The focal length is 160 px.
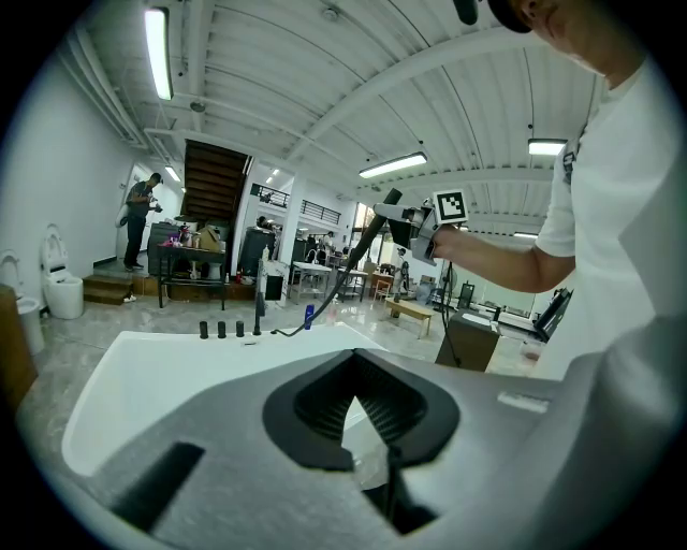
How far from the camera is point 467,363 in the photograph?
1197 millimetres

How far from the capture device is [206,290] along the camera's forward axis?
7.390ft

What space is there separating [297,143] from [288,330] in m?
2.91

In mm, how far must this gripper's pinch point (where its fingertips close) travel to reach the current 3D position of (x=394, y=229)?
332

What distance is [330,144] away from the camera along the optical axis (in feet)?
7.60

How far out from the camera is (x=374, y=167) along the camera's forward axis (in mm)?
2334

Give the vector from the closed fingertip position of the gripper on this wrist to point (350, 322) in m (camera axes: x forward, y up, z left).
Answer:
(2.778, -0.867, -0.025)

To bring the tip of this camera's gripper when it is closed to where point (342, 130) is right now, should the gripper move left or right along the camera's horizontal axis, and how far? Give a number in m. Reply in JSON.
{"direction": "left", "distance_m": 0.092}

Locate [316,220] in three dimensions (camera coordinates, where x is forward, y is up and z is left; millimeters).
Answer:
(5918, 1962, 1230)

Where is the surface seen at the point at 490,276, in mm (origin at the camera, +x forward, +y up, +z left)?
(298, -9, -318)

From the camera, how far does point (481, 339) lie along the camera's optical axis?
3.730ft

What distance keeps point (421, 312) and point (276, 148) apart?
4044 mm

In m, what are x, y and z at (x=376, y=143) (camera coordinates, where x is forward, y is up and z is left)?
(2.118, 2.009, -0.427)

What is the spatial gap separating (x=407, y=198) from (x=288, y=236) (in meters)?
3.05

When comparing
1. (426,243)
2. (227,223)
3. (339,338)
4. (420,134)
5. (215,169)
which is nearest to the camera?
(426,243)

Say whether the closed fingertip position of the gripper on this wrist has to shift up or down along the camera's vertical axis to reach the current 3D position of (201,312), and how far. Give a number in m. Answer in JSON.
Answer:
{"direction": "down", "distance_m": 0.514}

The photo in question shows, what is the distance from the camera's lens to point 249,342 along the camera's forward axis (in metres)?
0.80

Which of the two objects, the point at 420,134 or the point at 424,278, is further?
the point at 424,278

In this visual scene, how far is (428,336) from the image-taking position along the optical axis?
2.75 metres

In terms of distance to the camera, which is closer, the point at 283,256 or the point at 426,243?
the point at 426,243

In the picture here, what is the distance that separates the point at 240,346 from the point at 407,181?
3.58 metres

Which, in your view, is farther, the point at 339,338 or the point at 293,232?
the point at 293,232

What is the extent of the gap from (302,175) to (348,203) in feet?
10.95

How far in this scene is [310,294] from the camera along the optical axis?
13.166 feet

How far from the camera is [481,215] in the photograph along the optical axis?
3352 millimetres

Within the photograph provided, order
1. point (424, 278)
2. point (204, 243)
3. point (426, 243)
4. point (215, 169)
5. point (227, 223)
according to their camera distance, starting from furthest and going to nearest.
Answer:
1. point (424, 278)
2. point (227, 223)
3. point (215, 169)
4. point (204, 243)
5. point (426, 243)

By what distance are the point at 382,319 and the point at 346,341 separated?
241.4 cm
